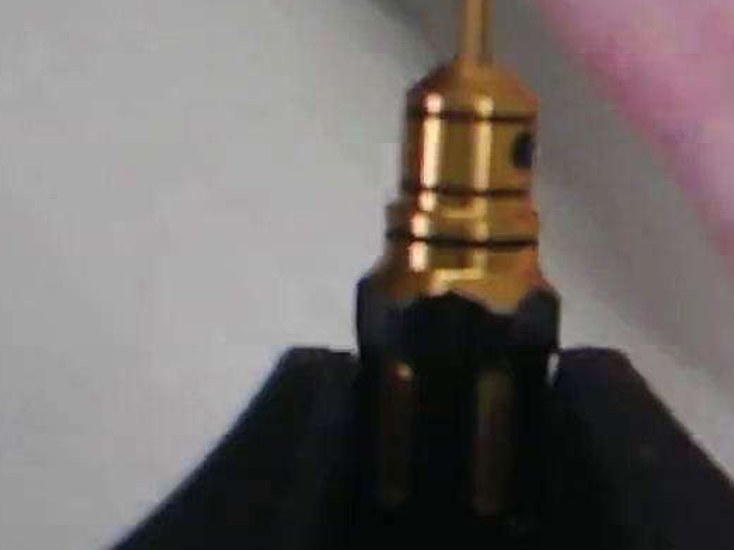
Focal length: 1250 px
Please report the distance between the lens and pixel column 4, row 515.
32.1 cm

How far is pixel column 135, row 173 from the screwdriver at pixel column 463, row 185?
25.1 cm

Kindly provide the distance between pixel column 61, row 331 and pixel column 301, row 235.
6.7 cm

Estimate, in the real 3D scene, the distance from pixel column 4, row 515 to pixel column 247, row 389.
6.6 cm

Can you tell how far the screwdriver at pixel column 463, row 185 is from the camera?
11.2 cm

Looking at this photo, what's the depth of pixel column 247, row 389?
32.5 cm

How far away from the viewer does pixel column 395, row 445 sit?
9.6 cm

